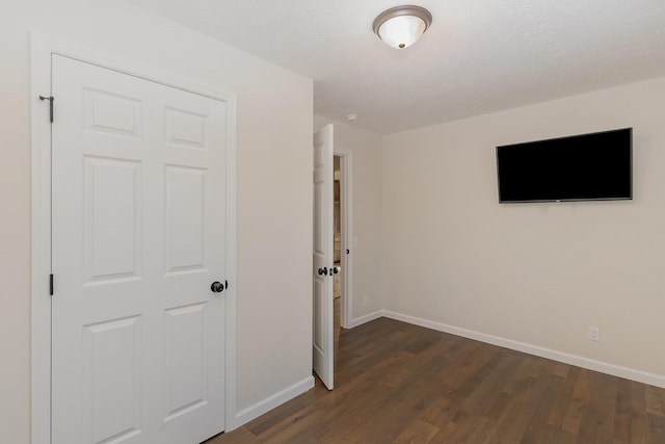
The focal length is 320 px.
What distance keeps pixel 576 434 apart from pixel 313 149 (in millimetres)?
2682

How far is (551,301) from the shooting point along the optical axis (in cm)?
308

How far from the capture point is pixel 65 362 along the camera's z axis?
4.86 ft

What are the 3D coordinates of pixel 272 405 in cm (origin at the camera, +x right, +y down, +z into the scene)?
(-43, 130, 228)

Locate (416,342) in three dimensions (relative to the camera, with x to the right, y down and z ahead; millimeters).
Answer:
(914, 1317, 3500)

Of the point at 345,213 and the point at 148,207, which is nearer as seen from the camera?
the point at 148,207

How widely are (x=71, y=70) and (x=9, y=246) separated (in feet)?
2.71

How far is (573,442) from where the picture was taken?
1950 millimetres

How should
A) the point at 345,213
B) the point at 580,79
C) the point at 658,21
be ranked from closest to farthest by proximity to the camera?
the point at 658,21
the point at 580,79
the point at 345,213

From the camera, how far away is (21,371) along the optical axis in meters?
1.38

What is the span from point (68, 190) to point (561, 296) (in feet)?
12.5

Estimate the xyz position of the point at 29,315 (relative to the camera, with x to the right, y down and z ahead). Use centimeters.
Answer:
(-131, 41, 139)

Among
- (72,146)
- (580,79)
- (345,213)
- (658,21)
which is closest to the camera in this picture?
(72,146)

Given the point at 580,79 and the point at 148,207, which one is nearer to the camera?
the point at 148,207

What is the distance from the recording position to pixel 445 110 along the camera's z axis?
3301 millimetres

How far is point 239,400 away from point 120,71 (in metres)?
2.04

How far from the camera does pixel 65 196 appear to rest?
4.80 ft

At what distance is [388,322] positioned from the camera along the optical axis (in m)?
4.14

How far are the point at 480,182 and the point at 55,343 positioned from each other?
145 inches

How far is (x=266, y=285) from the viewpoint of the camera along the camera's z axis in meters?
2.25

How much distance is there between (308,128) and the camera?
2510 mm

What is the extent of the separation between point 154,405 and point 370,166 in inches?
131

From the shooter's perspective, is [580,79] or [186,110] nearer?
[186,110]
